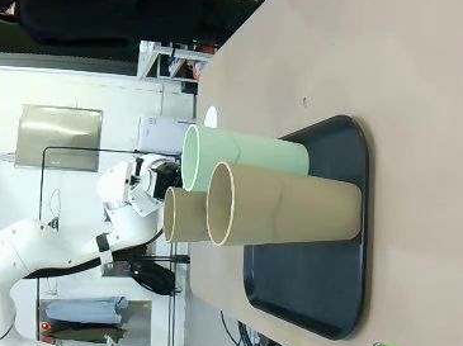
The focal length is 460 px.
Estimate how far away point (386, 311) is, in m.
0.451
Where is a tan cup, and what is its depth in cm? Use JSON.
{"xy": [256, 204], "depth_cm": 43.2}
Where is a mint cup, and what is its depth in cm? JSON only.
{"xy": [209, 147], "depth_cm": 54.6}
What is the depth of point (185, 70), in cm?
371.7
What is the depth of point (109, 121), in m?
4.155
